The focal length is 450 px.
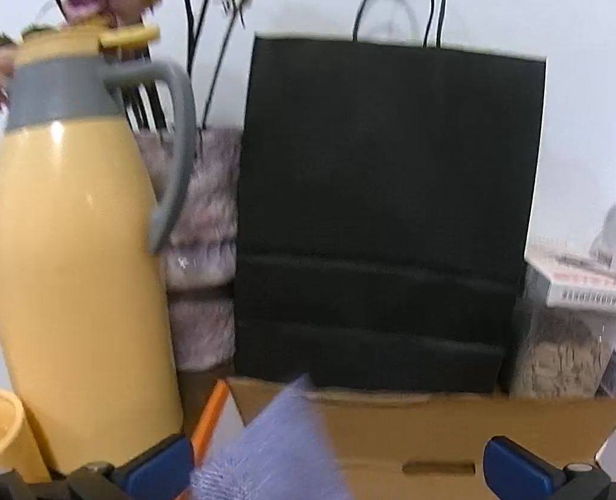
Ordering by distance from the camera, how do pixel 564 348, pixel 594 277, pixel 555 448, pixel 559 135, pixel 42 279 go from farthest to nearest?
pixel 559 135, pixel 564 348, pixel 594 277, pixel 555 448, pixel 42 279

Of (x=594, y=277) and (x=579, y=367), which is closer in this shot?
(x=594, y=277)

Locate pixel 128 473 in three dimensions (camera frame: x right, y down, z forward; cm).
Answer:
(-4.8, 5.5, 9.7)

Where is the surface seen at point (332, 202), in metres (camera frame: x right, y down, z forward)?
(0.021, -0.041, 0.383)

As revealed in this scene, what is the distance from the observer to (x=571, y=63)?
0.409m

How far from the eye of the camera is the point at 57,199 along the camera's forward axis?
0.793 ft

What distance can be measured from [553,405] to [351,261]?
0.208 metres

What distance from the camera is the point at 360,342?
40.1 centimetres

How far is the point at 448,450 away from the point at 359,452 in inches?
2.70

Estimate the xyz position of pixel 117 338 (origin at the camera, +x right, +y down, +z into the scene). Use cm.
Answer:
(-12.8, 5.4, 27.4)

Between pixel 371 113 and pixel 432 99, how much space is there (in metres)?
0.052

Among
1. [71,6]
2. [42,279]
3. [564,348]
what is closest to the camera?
[42,279]

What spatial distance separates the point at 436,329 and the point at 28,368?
0.337 metres

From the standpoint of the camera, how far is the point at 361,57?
0.355 metres

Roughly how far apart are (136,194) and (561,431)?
0.357 m

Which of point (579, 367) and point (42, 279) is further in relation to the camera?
point (579, 367)

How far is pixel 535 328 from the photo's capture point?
36.7 cm

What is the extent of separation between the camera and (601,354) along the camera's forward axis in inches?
14.21

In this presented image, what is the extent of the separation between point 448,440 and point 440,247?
0.162 m

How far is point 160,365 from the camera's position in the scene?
0.314m

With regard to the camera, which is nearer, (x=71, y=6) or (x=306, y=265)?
(x=71, y=6)

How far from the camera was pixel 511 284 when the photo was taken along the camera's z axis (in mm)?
360

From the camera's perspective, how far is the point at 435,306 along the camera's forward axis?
1.256 ft
